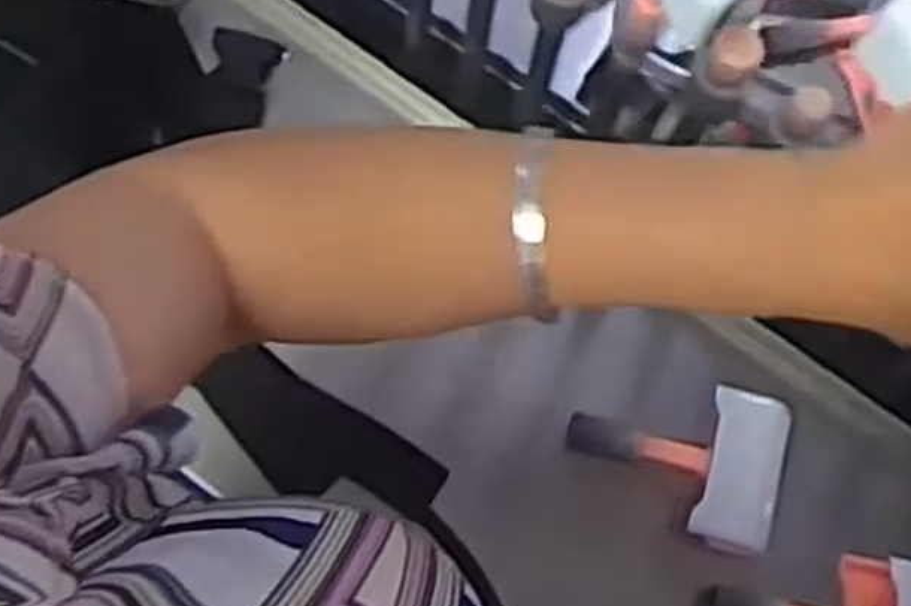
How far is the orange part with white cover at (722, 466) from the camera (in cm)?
59.7
